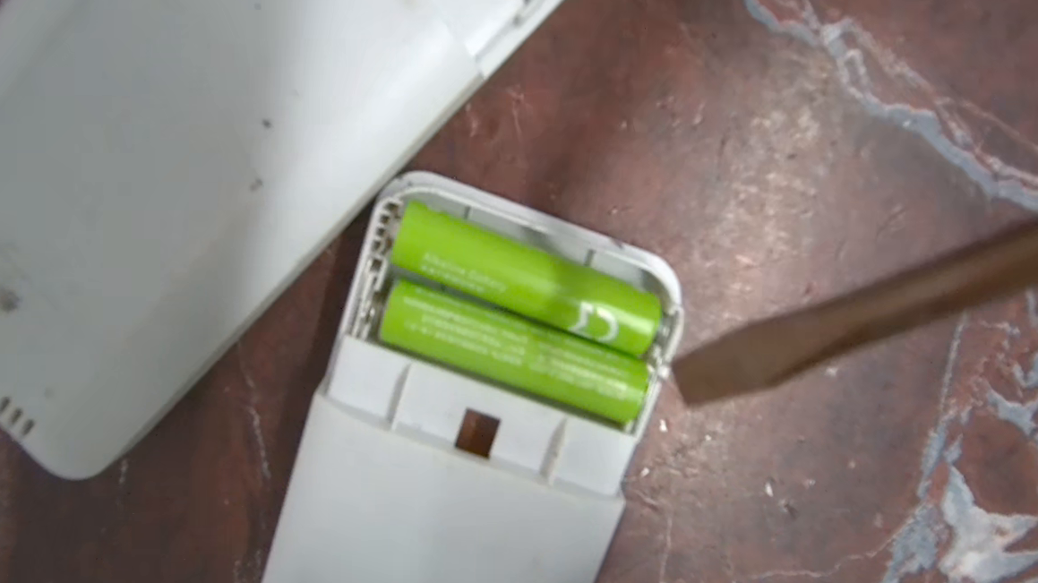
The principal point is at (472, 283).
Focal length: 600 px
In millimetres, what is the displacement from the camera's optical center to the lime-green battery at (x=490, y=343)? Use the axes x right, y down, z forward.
3, 8, 94

